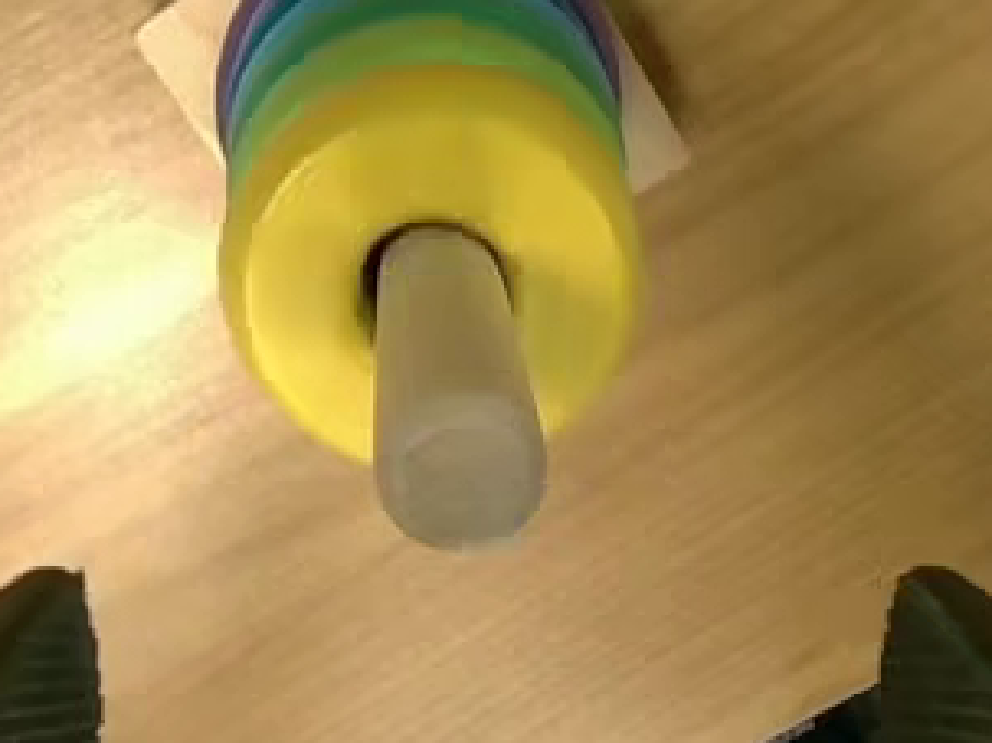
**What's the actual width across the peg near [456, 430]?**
The span of the peg near [456, 430] from edge to edge is 1.5 centimetres.

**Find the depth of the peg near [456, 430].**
The distance from the camera to the peg near [456, 430] is 11.3 centimetres.

